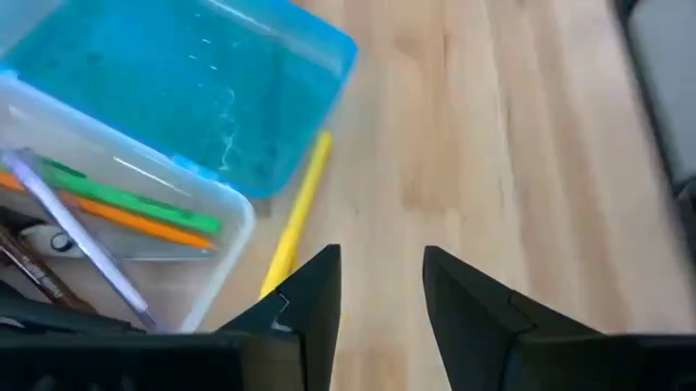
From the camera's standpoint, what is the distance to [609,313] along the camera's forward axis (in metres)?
0.26

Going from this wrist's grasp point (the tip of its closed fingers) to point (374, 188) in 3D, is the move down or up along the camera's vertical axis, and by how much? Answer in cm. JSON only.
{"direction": "up", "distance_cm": 2.7}

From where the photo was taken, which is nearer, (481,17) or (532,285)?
(532,285)

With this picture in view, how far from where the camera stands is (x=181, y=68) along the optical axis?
242 mm

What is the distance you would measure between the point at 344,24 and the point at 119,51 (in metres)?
0.17

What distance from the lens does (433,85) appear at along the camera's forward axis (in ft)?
0.95

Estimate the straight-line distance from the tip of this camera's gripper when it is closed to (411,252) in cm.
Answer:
13.7

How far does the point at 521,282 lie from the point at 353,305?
0.408ft

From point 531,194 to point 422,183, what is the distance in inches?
3.62

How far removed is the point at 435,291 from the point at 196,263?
0.16m

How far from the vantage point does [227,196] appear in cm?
19.9

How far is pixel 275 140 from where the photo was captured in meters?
0.24

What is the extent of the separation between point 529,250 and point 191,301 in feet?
0.76

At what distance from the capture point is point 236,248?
21.2 centimetres

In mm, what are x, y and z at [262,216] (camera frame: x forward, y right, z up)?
(226, -57, -11)

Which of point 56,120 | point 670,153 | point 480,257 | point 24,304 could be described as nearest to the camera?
point 24,304

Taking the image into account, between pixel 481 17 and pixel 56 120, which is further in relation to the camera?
pixel 481 17

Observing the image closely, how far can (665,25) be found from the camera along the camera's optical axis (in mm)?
375

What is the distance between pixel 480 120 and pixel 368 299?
0.567 ft

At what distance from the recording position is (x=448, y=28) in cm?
31.3

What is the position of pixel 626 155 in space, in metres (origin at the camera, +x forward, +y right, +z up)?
(0.312, 0.247, 0.039)

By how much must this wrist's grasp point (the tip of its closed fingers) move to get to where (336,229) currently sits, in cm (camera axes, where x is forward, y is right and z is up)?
(12.5, -2.0, -0.1)

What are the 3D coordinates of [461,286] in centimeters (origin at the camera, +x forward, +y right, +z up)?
(7.7, 2.4, -1.9)

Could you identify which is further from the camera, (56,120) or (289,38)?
(289,38)

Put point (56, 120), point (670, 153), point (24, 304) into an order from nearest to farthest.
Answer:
point (24, 304) → point (56, 120) → point (670, 153)

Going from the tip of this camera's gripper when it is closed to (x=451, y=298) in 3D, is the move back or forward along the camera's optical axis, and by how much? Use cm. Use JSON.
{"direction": "back", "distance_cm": 2.8}

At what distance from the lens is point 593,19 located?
1.187ft
